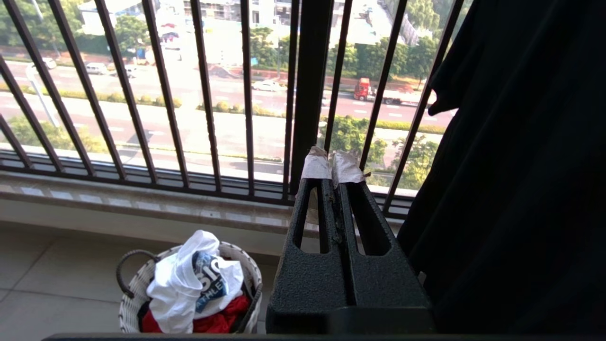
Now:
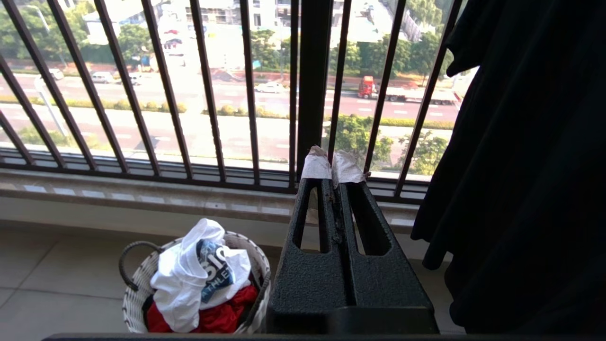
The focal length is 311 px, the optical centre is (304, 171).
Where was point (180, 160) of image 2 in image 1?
[176, 167]
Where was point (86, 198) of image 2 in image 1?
[83, 203]
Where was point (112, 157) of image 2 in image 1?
[110, 162]
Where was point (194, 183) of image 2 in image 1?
[190, 191]
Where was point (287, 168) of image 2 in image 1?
[281, 179]
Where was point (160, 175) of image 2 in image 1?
[157, 183]
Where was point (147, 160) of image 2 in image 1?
[144, 166]
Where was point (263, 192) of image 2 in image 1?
[257, 202]
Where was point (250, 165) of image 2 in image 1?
[245, 174]
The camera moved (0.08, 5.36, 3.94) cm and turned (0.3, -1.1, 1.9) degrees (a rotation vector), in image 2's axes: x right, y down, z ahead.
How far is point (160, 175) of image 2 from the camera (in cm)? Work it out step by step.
Match in image 1: (157, 183)
Lens distortion: small
With the camera's turn undone = (157, 183) rotated by (-0.3, 1.1, -1.9) degrees = (165, 189)
Shift in y = 189 - 175 = 14 px
Pixels from centre = 189 - 171 = 18 px
Depth = (focal length * move down - pixels from centre * move ahead) / shift = (311 * 5.36 - 18 * 3.94) / 14 = (1666.96 - 70.92) / 14 = 1596.04 / 14 = 114.0 cm
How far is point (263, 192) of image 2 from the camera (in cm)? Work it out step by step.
Match in image 1: (257, 202)
Lens distortion: small
With the camera's turn undone = (257, 202) rotated by (-0.3, 1.1, -1.9) degrees = (264, 205)
Shift in y = 205 - 192 = 13 px
Pixels from centre = 205 - 171 = 34 px
Depth = (focal length * move down - pixels from centre * move ahead) / shift = (311 * 5.36 - 34 * 3.94) / 13 = (1666.96 - 133.96) / 13 = 1533 / 13 = 117.9 cm
